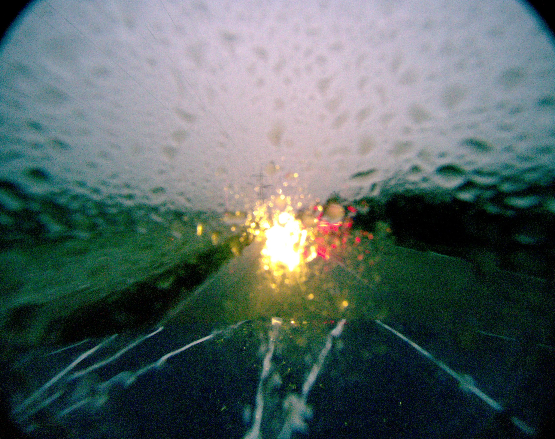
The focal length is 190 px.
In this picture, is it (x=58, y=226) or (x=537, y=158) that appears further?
(x=58, y=226)

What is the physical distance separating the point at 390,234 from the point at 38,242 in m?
65.0

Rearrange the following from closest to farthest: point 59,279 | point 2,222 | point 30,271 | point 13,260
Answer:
point 59,279, point 30,271, point 13,260, point 2,222

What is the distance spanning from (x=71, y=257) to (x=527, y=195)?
1771 inches

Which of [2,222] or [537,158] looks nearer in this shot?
[537,158]

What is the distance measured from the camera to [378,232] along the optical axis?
20.1 metres

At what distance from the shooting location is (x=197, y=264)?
23.8 feet

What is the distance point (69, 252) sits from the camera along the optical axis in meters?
30.0

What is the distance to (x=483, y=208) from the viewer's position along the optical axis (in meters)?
12.6

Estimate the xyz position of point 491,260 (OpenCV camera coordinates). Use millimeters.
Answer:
(7315, 1345, 6694)

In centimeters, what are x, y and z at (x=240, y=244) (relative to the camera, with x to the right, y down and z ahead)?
(-259, 157, 1322)

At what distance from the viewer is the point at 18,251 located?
30961mm

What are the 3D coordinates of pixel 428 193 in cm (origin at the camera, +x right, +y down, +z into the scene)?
(1118, -212, 1457)

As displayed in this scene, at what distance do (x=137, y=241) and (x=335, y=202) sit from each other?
44738 mm

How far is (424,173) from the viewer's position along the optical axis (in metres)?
17.9

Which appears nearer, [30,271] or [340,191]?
[30,271]

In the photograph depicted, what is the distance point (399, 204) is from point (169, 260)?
25.2 m

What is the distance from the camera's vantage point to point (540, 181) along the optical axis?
11169 mm

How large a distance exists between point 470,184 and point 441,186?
6.11 ft

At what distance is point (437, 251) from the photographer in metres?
8.89

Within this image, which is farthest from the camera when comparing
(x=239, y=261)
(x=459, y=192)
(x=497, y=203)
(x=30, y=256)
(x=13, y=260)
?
(x=30, y=256)

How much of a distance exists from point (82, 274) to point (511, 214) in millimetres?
31665

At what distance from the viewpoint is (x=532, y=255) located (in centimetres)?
994
